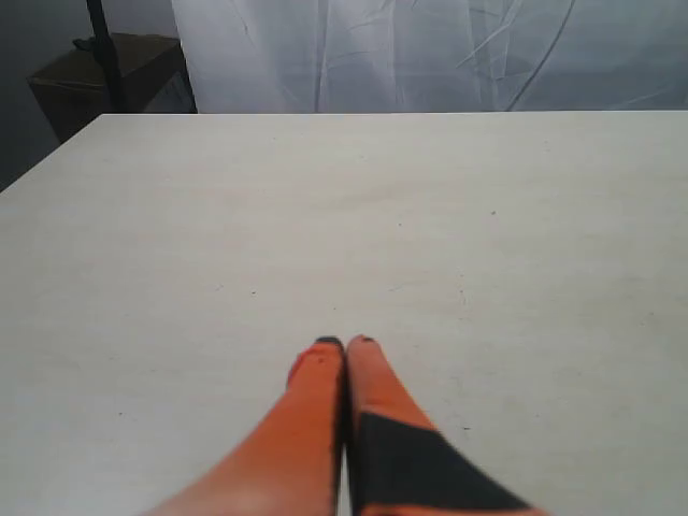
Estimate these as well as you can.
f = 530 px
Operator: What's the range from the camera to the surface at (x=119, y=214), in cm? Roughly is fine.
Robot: Approx. 51 cm.
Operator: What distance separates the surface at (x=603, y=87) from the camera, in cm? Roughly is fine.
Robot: Approx. 76 cm.
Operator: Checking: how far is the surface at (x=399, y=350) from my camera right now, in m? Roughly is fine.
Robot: Approx. 0.35 m.
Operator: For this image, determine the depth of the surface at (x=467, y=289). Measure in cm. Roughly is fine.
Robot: Approx. 39 cm.
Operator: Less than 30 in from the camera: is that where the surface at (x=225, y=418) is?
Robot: Yes.
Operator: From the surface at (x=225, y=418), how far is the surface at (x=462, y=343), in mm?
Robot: Approx. 157 mm.
